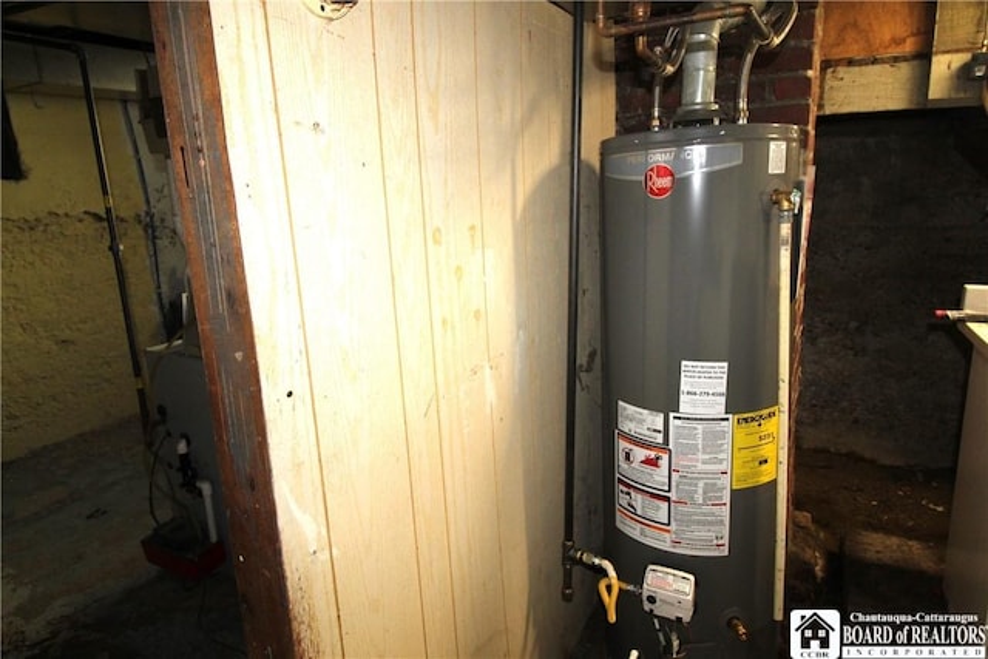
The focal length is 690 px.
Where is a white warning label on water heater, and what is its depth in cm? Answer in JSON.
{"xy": [673, 480], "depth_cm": 162.2}
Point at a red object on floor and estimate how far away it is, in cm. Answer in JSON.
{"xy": [184, 559], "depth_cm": 246.2}
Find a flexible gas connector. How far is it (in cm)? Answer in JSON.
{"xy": [604, 584], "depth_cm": 175.3}
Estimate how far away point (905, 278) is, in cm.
309.3
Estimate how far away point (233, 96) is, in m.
1.038
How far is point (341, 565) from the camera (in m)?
1.242
